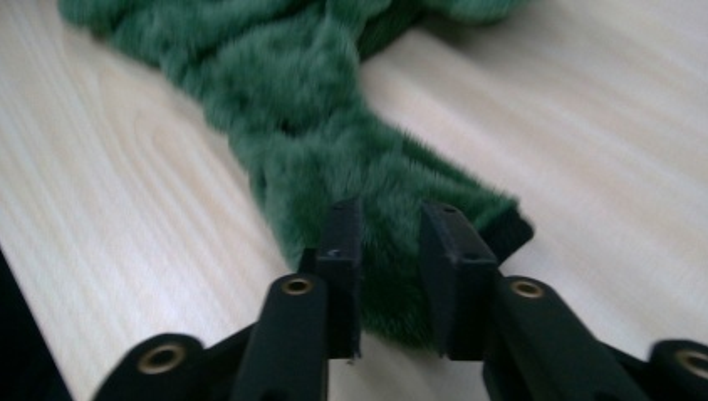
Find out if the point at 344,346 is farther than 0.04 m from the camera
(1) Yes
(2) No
1
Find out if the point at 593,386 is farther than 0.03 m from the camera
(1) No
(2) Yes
2
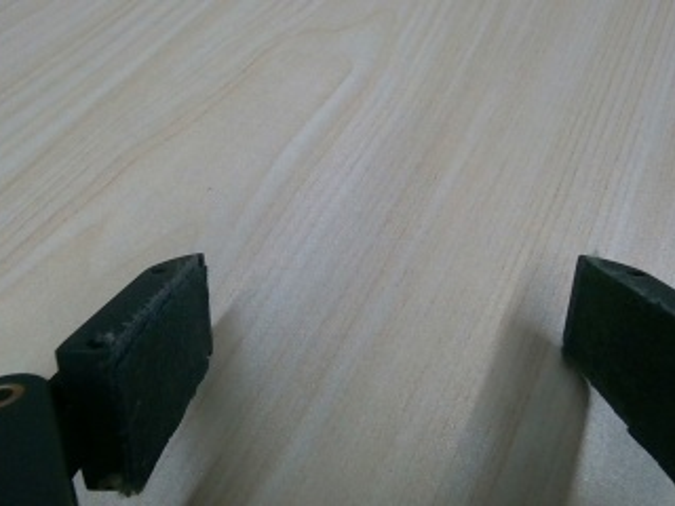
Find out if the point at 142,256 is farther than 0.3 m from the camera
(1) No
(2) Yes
1
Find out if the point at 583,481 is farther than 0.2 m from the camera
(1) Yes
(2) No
2
